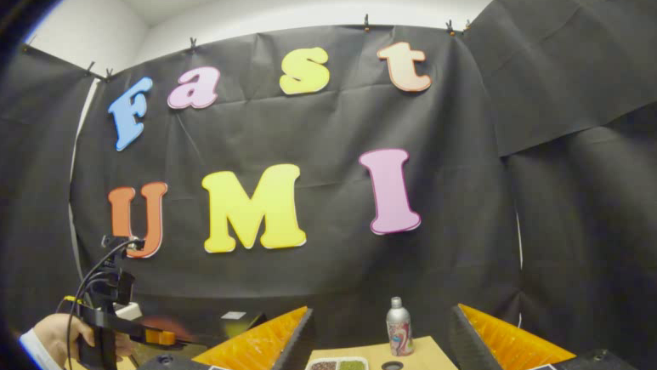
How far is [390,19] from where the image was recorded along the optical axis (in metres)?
1.068

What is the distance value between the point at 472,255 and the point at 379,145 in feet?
1.709

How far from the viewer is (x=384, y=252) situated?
0.810 m

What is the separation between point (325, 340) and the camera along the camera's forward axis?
0.754 metres

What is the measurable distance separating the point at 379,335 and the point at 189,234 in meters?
0.745

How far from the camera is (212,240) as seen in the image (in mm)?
845

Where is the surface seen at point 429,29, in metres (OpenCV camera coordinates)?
(0.420, -0.835, 1.013)

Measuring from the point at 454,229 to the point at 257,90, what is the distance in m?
0.901

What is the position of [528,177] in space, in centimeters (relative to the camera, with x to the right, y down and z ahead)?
(61.6, -4.0, 68.8)

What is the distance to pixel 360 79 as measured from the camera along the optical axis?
95.8cm

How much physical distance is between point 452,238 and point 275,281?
1.947 feet

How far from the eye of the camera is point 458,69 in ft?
3.079

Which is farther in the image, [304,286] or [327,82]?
[327,82]

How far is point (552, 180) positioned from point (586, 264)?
11.51 inches

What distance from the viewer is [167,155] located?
0.906 meters

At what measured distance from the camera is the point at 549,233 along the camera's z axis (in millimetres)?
587

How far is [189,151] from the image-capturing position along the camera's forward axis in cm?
91.7

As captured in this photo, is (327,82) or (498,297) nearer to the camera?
(498,297)

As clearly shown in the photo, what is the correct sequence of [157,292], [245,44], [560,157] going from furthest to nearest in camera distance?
[245,44], [157,292], [560,157]

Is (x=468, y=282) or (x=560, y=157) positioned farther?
(x=468, y=282)

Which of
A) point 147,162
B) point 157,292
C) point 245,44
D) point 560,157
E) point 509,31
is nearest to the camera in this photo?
point 560,157

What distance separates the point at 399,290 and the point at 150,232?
0.923m

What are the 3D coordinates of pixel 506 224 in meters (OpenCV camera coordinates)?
(0.591, 0.146, 0.767)
